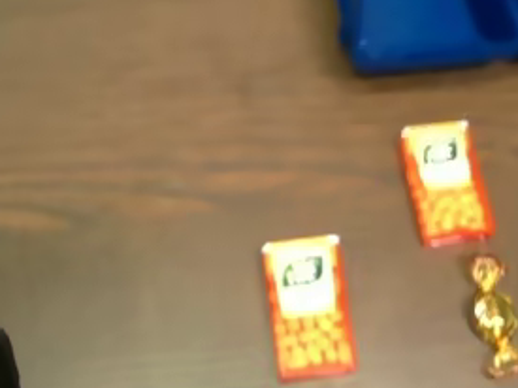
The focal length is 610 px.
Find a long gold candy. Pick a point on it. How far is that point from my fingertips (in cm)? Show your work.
Where the fingertips would meet: pixel (299, 372), depth ≈ 9.6 cm
Long gold candy: pixel (496, 323), depth ≈ 28.8 cm
Forward = object depth − fingertip depth = 28.8 − 9.6 = 19.2 cm
Right of the fingertips ≈ 9.4 cm
Down from the fingertips ≈ 4.8 cm
Distance = √(forward² + right² + down²) = √(19.2² + 9.4² + 4.8²) = 21.9 cm
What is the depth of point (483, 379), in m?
0.286
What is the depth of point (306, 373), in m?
0.279
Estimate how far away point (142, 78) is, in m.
0.358
